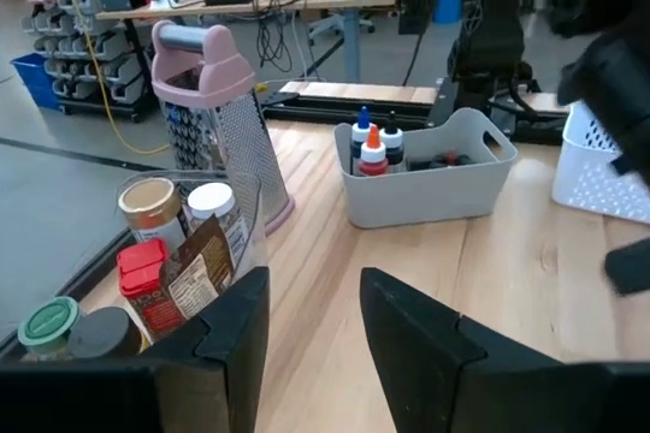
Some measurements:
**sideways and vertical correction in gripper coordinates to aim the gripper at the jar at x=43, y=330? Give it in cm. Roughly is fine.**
18 cm left; 12 cm down

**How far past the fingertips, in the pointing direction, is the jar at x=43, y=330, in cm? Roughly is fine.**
14 cm

